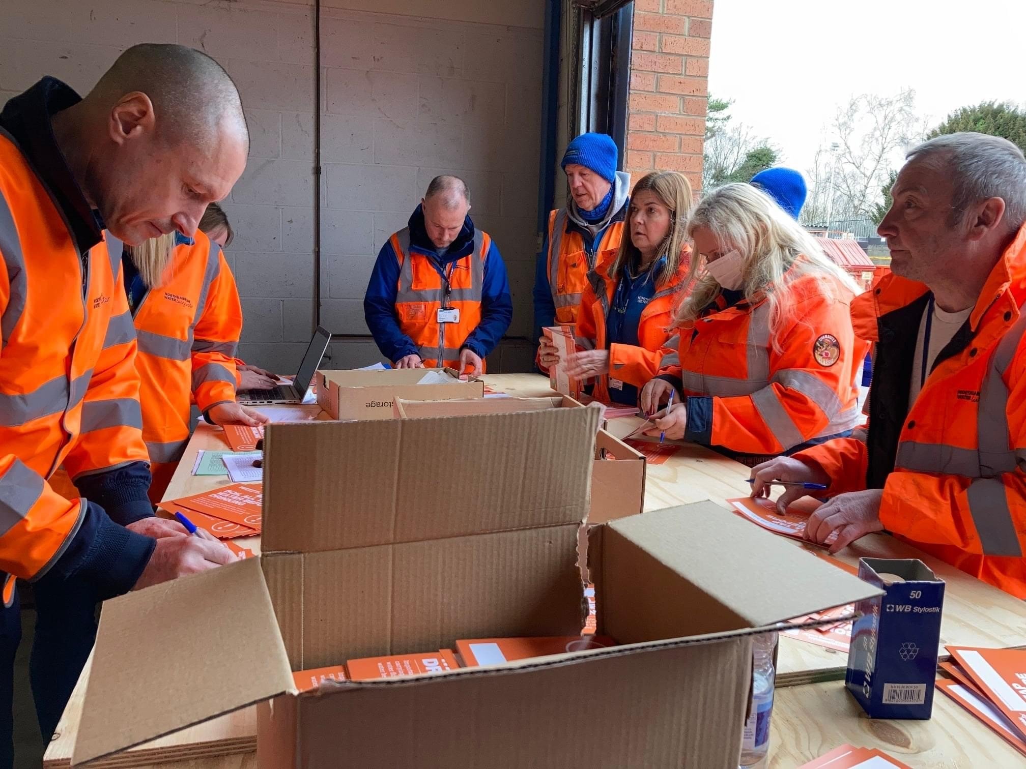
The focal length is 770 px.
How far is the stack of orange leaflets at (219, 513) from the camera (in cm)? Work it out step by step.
Edge pixels: (159, 506), (262, 495)
Real span ≈ 21.0 cm
Apparent span = √((262 - 159)² + (506 - 495)²) = 104 px
Distance from the camera = focal length · real span / apparent span = 770 · 21.0 / 104 = 155.5 cm
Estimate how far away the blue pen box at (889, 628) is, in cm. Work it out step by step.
Edge pixels: (904, 558), (885, 718)
Real span ≈ 19.1 cm
Apparent span = √((904 - 885)² + (718 - 558)²) = 161 px
Distance from the camera = focal length · real span / apparent span = 770 · 19.1 / 161 = 91.3 cm
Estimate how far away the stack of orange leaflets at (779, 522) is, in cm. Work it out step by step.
Edge pixels: (726, 501), (821, 503)
Real span ≈ 20.4 cm
Apparent span = √((821 - 726)² + (503 - 501)²) = 95 px
Distance from the camera = focal length · real span / apparent span = 770 · 20.4 / 95 = 165.3 cm
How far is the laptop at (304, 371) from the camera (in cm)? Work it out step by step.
Edge pixels: (244, 404), (331, 334)
Real span ≈ 41.3 cm
Apparent span = √((331 - 244)² + (404 - 334)²) = 112 px
Distance from the camera = focal length · real span / apparent span = 770 · 41.3 / 112 = 283.9 cm
